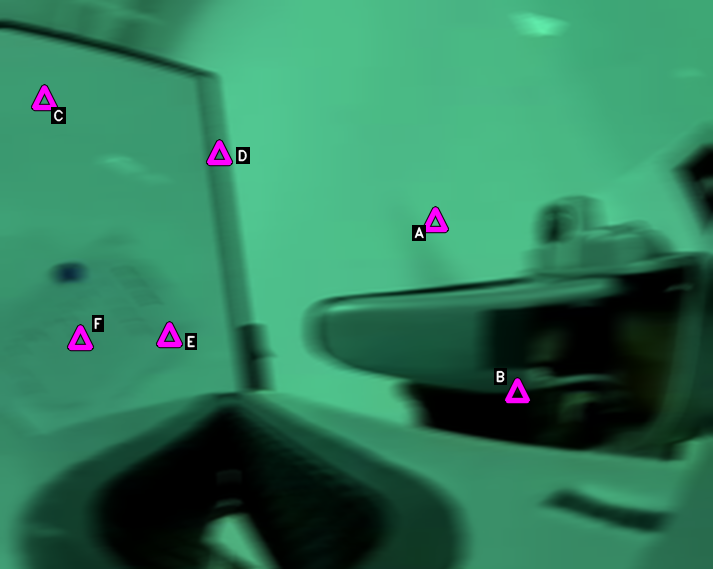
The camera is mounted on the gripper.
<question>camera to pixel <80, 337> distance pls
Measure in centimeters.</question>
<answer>~41.9 centimeters.</answer>
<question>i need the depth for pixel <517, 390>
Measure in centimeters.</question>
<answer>~13.0 centimeters.</answer>
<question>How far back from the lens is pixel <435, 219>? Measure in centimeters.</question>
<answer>~94.5 centimeters.</answer>
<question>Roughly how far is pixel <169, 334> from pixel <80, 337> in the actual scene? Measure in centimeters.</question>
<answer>~14.4 centimeters.</answer>
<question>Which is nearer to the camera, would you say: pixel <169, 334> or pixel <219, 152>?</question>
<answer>Pixel <169, 334>.</answer>
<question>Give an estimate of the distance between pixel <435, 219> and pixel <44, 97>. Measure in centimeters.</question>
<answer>~90.4 centimeters.</answer>
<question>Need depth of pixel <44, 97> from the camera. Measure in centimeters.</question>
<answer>~39.3 centimeters.</answer>
